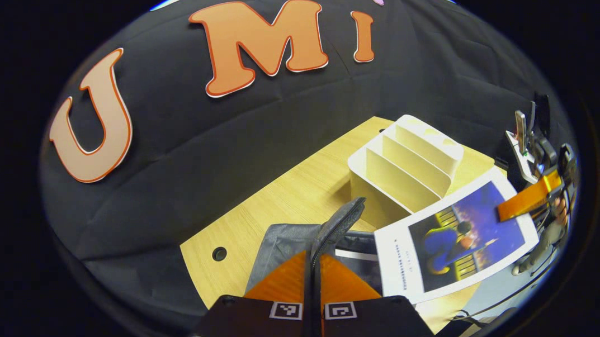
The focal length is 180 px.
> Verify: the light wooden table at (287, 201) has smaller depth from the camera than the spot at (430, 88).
yes
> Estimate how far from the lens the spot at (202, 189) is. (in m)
0.462
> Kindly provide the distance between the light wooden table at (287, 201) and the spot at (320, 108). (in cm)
38.5
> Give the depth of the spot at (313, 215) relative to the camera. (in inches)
20.4
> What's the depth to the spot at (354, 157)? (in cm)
41.1
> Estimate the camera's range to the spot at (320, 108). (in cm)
59.9
